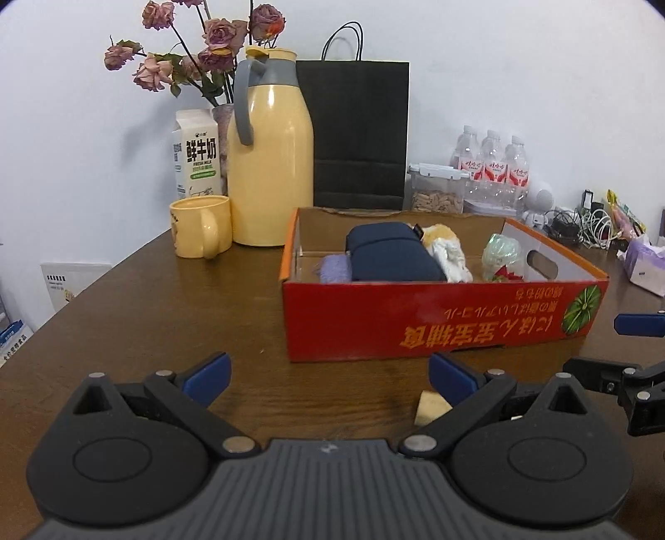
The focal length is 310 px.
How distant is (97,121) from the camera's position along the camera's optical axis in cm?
60.0

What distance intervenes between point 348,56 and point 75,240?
963 millimetres

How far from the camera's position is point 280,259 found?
1.386ft

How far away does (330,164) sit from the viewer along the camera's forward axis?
55.3cm

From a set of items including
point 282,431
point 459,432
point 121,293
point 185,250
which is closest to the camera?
point 459,432

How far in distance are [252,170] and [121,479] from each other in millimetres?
432

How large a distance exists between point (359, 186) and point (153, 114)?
0.552m

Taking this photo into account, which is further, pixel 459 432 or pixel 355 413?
pixel 355 413

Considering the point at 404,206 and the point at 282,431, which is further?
the point at 404,206

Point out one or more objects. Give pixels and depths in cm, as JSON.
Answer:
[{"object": "yellow thermos jug", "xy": [270, 166], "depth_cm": 42.0}, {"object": "milk carton", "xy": [195, 154], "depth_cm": 48.2}, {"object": "black paper bag", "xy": [360, 133], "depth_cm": 52.4}, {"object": "yellow mug", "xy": [202, 227], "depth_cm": 37.4}, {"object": "dark navy pouch", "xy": [391, 254], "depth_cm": 24.8}, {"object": "brown table", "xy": [137, 299], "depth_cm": 31.1}]

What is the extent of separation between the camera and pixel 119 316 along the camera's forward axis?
0.911ft

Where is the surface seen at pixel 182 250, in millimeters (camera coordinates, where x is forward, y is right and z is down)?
(420, -218, -40)

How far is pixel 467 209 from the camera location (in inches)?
22.88

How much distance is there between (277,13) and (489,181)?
0.547 metres

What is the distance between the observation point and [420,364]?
232 millimetres

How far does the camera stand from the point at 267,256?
0.430 m

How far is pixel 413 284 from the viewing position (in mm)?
203

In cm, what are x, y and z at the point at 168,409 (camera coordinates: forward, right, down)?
(7.0, -4.4, 3.5)
